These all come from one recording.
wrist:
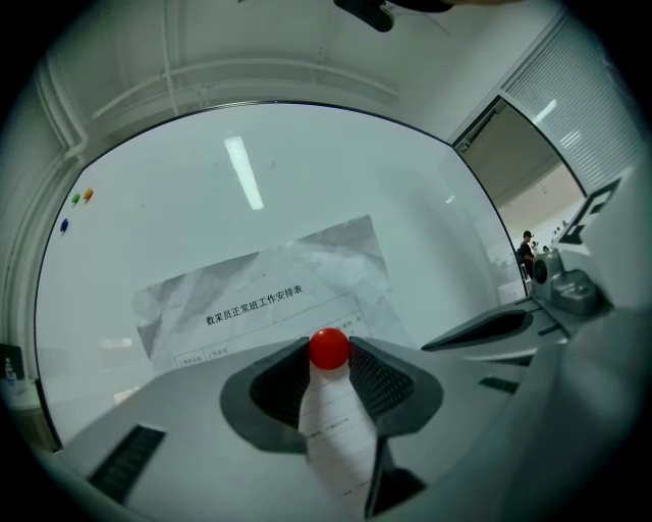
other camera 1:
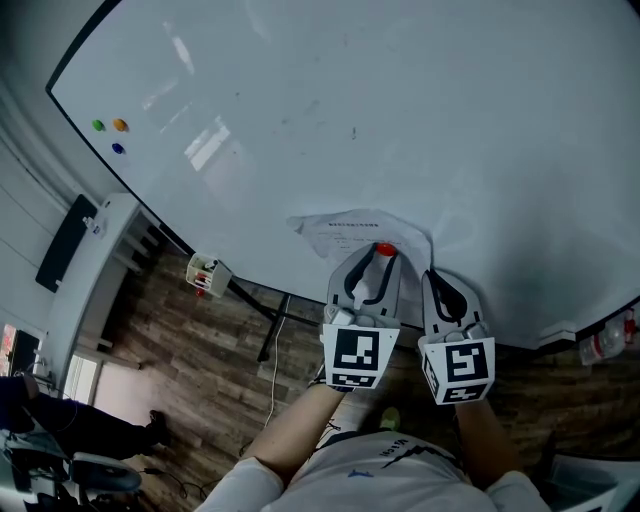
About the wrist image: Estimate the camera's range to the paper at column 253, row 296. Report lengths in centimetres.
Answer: Approximately 11.3 centimeters
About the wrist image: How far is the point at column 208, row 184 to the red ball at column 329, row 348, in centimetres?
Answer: Approximately 20.0 centimeters
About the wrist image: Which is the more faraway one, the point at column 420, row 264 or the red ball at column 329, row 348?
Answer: The point at column 420, row 264
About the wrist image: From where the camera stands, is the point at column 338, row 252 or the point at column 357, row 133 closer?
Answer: The point at column 338, row 252
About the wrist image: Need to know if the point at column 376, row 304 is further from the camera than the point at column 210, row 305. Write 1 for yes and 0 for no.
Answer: 1
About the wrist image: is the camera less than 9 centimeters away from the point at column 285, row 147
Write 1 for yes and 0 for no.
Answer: 0
